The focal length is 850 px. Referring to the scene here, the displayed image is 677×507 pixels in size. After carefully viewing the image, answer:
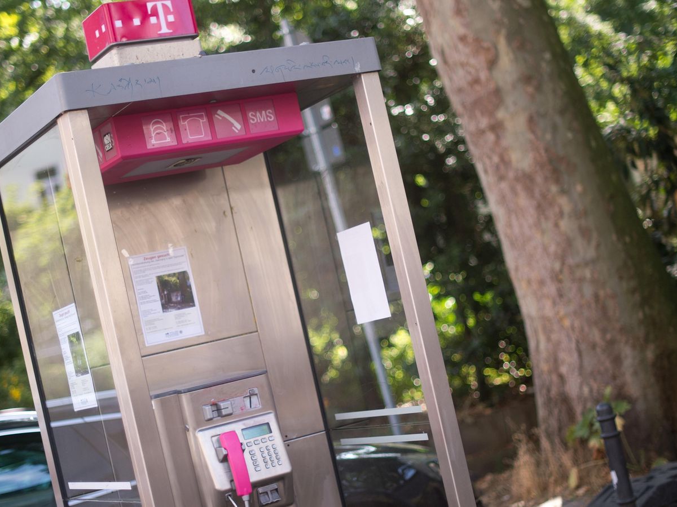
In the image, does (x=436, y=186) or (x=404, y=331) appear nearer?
(x=404, y=331)

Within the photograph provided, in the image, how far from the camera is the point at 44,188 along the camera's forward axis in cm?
376

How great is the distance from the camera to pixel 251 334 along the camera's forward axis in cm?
460

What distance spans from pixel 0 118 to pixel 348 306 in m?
7.40

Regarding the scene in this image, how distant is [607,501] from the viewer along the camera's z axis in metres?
4.83

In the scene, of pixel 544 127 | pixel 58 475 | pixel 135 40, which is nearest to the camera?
pixel 135 40

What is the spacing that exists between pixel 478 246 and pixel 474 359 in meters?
1.33

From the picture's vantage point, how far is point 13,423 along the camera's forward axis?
514cm

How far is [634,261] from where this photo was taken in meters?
6.66

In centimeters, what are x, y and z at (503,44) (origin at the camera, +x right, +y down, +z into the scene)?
(126, -160, 658)

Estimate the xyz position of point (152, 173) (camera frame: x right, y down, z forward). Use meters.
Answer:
(-0.92, -0.40, 4.21)

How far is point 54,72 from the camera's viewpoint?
11707 millimetres

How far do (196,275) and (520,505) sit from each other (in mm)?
4001

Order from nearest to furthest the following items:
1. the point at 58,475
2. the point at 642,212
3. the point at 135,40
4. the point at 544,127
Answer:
the point at 135,40 → the point at 58,475 → the point at 544,127 → the point at 642,212

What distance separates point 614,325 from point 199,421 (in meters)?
3.87

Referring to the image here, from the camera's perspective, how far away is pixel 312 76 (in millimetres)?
3674

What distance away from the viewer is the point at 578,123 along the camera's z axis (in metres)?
6.64

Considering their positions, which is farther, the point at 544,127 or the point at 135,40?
the point at 544,127

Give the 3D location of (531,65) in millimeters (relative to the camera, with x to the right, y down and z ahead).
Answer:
(1466, -1438, 6559)

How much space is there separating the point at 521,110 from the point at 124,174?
3616 mm

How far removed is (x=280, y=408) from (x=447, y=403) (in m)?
1.11

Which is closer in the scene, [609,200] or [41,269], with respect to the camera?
[41,269]

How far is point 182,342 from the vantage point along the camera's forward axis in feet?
14.4
